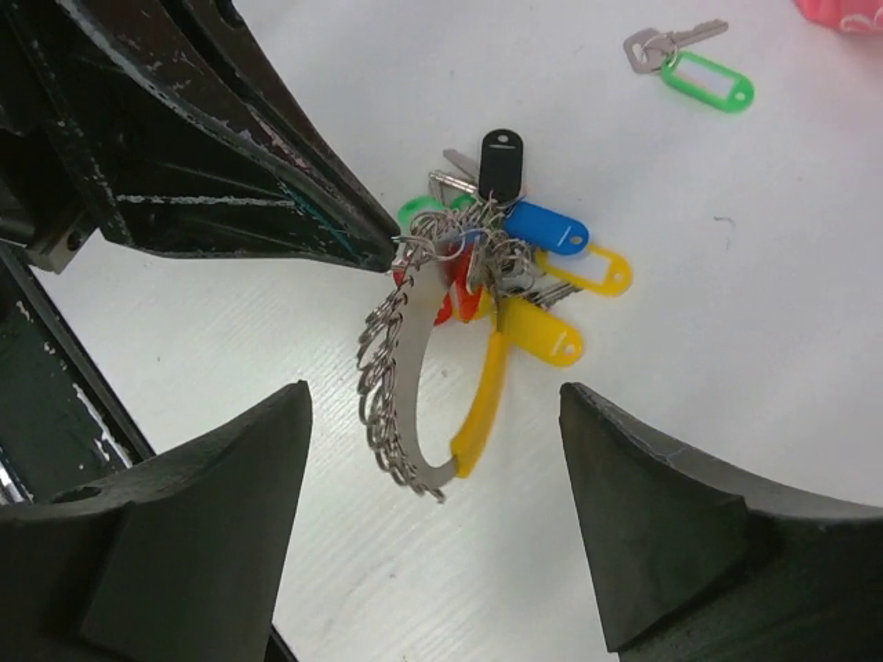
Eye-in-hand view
1. What lateral direction in this image must the black tag at (501,145) travel to become aligned with the gripper?
1. left
2. right
1.
2. Is the gripper positioned right of where the blue tag at (544,228) is?
1. No
2. Yes
1.
